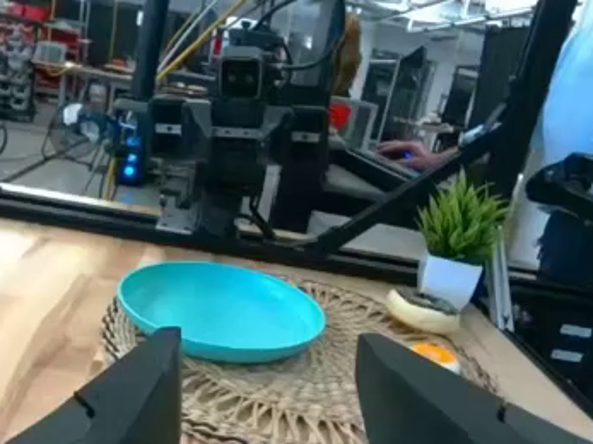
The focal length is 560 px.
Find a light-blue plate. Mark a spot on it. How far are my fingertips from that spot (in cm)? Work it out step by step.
Where the fingertips would meet: pixel (279, 358), depth ≈ 11.0 cm
Light-blue plate: pixel (246, 318), depth ≈ 49.0 cm
Forward = object depth - fingertip depth = 49.0 - 11.0 = 38.0 cm
Right of the fingertips ≈ 0.7 cm
Down from the fingertips ≈ 3.1 cm
Distance = √(forward² + right² + down²) = √(38.0² + 0.7² + 3.1²) = 38.1 cm
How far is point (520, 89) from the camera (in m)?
0.67
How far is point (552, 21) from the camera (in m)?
0.64
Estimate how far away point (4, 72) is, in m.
3.97
